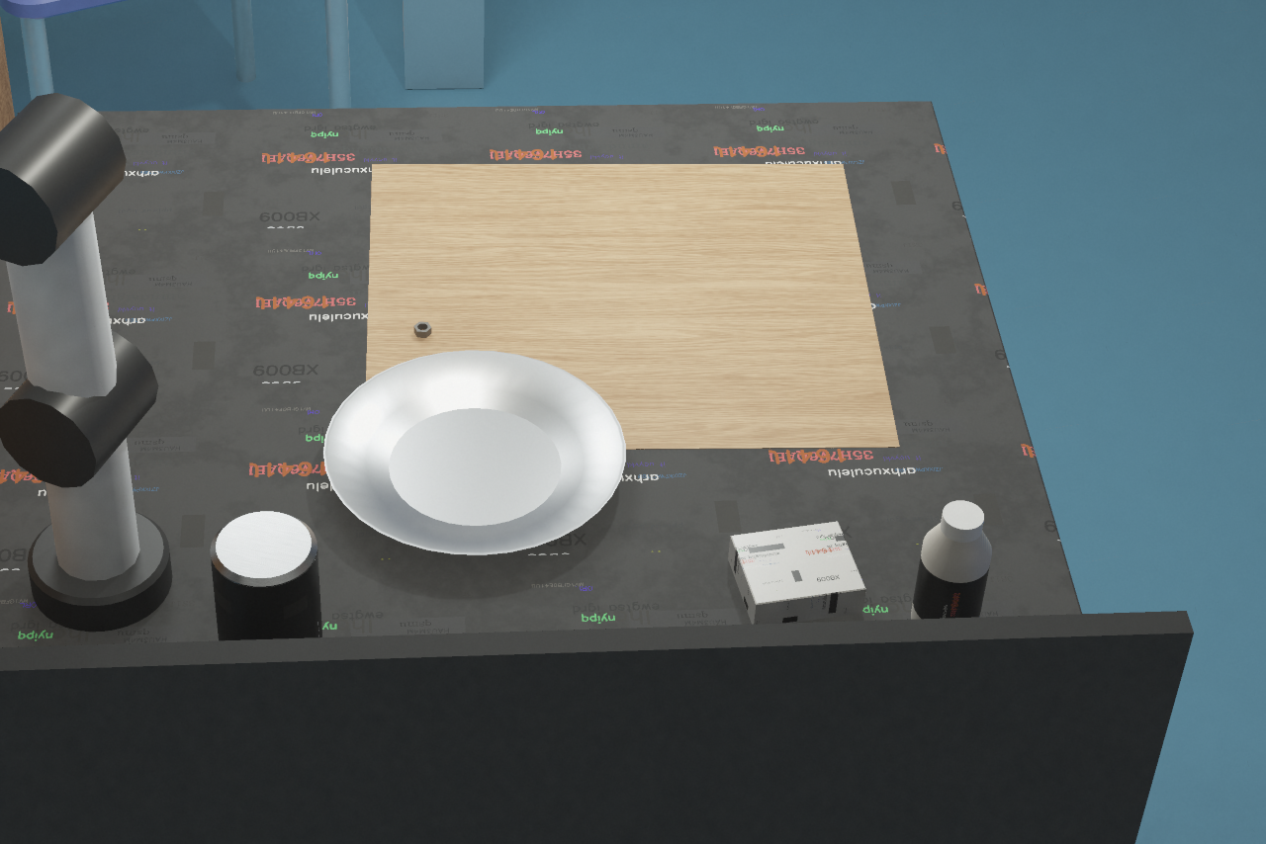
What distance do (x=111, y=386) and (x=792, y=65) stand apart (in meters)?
2.150

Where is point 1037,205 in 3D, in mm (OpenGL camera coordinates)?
(558, 300, -3518)

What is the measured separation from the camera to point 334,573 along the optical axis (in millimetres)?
1903

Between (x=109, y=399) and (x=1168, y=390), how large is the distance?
5.987 ft

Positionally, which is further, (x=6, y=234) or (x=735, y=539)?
(x=735, y=539)

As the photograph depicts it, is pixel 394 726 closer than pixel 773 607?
Yes

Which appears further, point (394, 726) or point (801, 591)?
point (801, 591)

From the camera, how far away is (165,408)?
2031mm

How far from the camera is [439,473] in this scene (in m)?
1.982

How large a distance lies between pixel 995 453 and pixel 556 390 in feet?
1.164

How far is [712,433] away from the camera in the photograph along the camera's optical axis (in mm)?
2037

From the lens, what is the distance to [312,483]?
197.4 centimetres

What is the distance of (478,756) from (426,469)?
34.8 centimetres

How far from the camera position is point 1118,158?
3608mm

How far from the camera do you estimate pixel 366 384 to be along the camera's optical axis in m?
2.028

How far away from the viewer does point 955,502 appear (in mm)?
1833

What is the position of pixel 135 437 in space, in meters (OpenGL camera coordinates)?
(-0.391, -0.012, -2.004)
